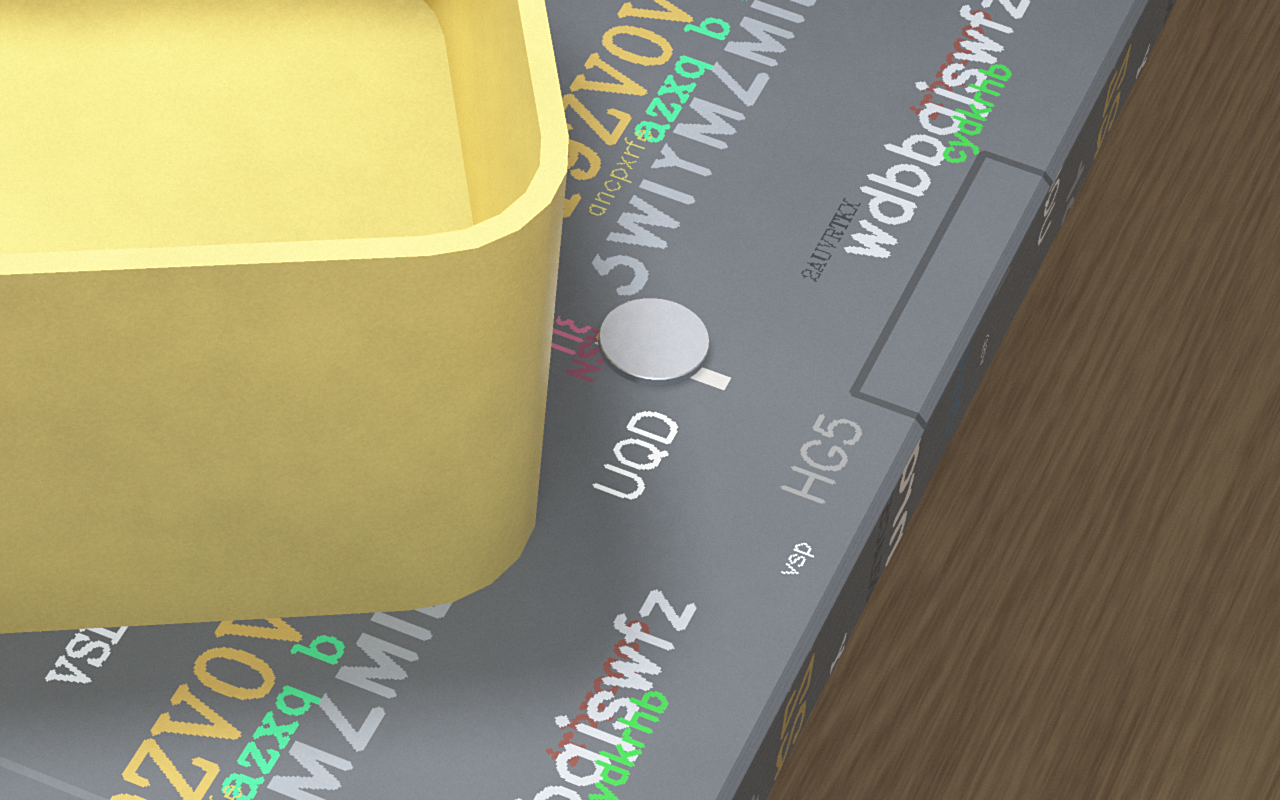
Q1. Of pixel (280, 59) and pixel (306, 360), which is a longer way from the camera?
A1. pixel (280, 59)

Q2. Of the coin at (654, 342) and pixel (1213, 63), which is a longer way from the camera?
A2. pixel (1213, 63)

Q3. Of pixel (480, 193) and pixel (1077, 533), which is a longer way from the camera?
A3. pixel (1077, 533)

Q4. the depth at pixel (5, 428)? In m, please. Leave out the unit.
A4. 0.666

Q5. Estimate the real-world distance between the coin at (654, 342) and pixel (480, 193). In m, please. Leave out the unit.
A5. 0.040

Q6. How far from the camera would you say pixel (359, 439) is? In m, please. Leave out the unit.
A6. 0.679

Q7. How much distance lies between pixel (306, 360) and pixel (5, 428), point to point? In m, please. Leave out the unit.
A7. 0.048

